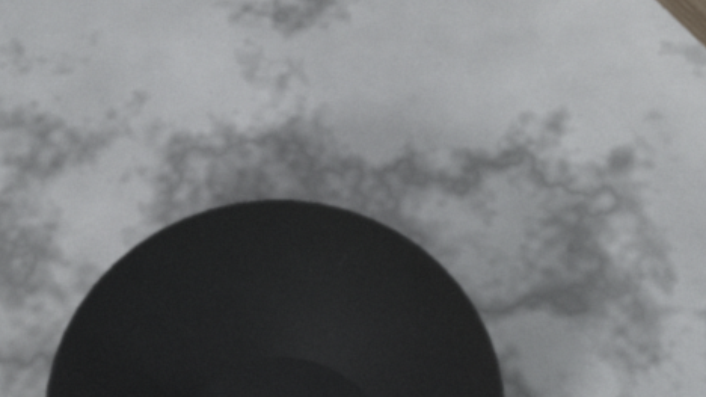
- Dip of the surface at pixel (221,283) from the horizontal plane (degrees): 61 deg
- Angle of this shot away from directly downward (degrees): 29 deg
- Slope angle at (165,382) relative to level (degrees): 51 deg
